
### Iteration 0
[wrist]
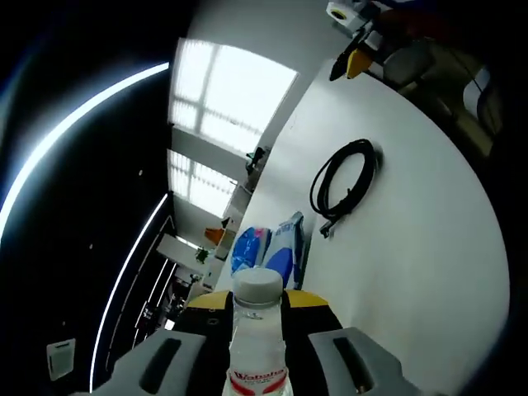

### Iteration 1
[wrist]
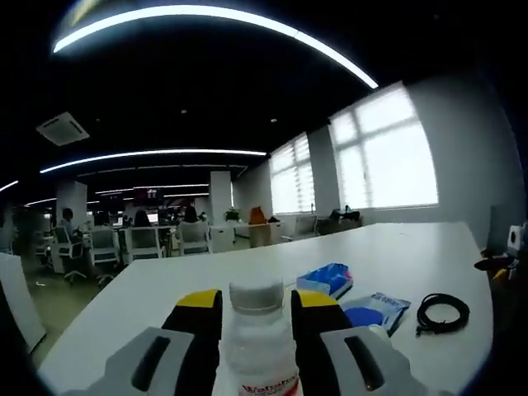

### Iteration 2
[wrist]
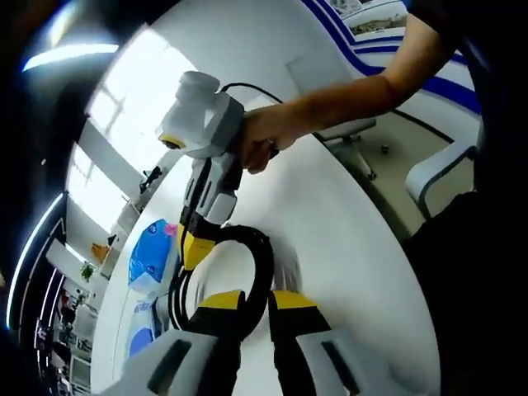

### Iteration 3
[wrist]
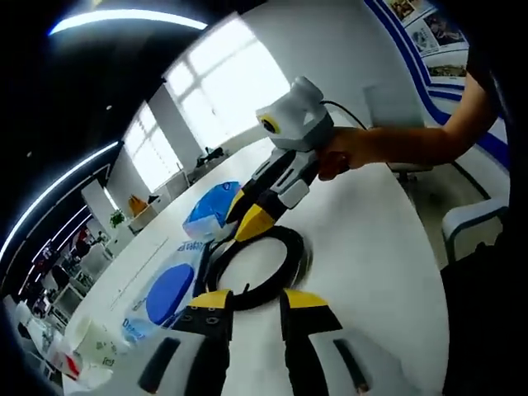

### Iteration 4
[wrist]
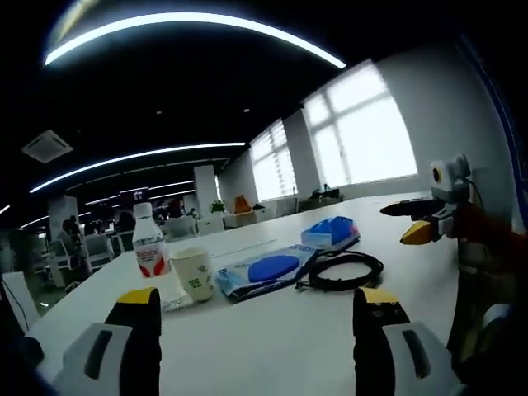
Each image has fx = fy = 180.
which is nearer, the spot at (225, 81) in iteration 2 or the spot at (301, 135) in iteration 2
the spot at (301, 135) in iteration 2
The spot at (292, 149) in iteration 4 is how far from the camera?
The spot at (292, 149) in iteration 4 sits about 3.51 metres away.
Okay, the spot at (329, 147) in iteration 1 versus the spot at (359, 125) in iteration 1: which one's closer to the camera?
The spot at (359, 125) in iteration 1, by the look of it.
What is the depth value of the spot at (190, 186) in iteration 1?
That's 4.58 metres.
